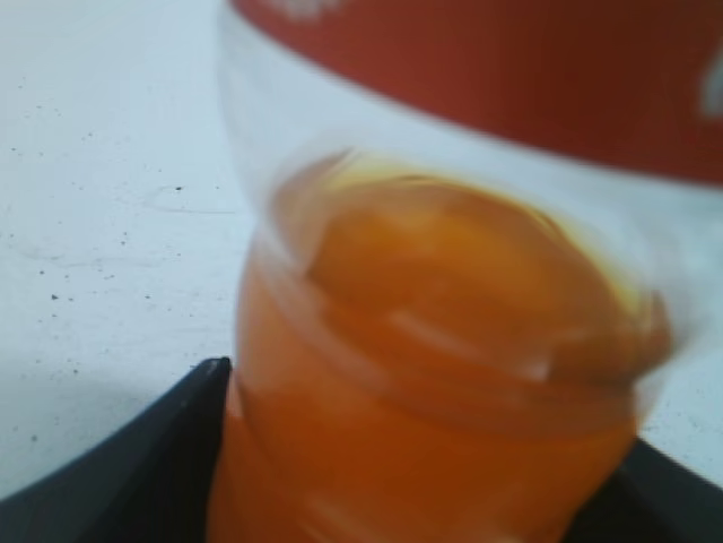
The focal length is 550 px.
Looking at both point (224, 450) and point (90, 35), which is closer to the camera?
point (224, 450)

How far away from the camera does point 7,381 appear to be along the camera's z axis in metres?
0.147

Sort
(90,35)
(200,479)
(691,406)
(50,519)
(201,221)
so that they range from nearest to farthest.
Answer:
(50,519), (200,479), (691,406), (201,221), (90,35)

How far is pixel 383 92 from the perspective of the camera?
0.995ft

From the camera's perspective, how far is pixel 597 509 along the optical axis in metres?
0.083

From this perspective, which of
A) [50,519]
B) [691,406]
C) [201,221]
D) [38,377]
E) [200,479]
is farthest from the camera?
[201,221]

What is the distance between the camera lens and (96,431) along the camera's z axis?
14.1 centimetres

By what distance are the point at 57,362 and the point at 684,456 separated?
0.608 ft

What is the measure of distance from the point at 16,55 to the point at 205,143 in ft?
0.411

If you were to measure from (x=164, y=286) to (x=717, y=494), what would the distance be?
0.159 meters

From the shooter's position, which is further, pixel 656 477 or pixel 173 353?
pixel 173 353

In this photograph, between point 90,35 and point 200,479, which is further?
point 90,35

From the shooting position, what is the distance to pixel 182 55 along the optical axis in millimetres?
334

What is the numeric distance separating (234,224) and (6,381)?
0.095 m

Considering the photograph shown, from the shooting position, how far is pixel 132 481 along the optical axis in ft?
0.244

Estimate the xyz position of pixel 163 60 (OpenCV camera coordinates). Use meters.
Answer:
(-0.116, -0.112, 0.326)

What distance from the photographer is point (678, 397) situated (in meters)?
0.189

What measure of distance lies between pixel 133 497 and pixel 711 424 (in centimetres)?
18.1

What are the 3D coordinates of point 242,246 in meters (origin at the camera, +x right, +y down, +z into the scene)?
(-0.045, -0.003, 0.208)

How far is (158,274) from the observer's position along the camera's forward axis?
0.618 ft

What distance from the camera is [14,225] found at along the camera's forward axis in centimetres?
19.4

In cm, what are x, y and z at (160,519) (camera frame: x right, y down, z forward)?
(-3.0, 3.9, 8.3)
